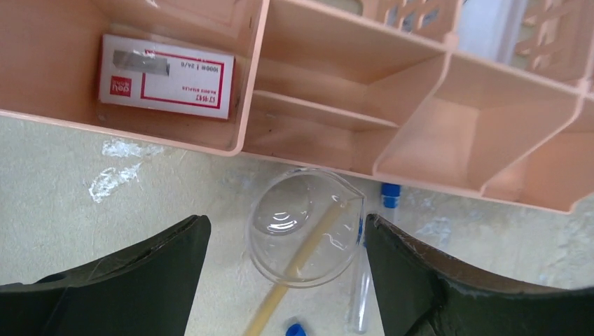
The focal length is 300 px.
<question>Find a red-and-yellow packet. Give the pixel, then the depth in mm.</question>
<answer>Not in view</answer>
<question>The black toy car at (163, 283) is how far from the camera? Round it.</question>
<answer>No black toy car in view</answer>
